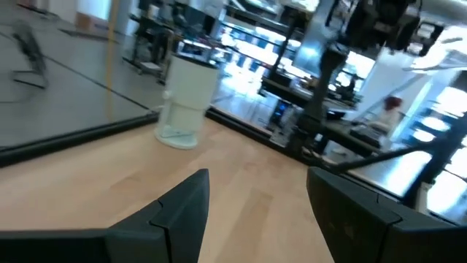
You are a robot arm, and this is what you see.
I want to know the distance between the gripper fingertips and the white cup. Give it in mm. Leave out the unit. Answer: 418
